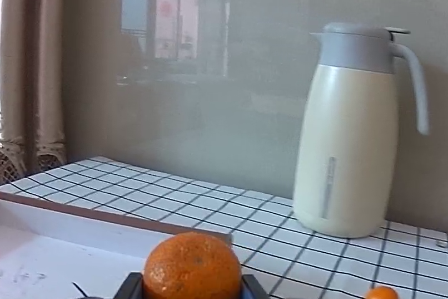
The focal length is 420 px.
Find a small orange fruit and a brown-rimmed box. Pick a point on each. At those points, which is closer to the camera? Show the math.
Small orange fruit: pixel (191, 273), depth ≈ 12.7 cm
Brown-rimmed box: pixel (28, 253), depth ≈ 43.4 cm
Depths: 12.7 < 43.4
Answer: small orange fruit
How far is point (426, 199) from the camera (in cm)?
55.6
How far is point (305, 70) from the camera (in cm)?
61.2
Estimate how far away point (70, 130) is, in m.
0.894
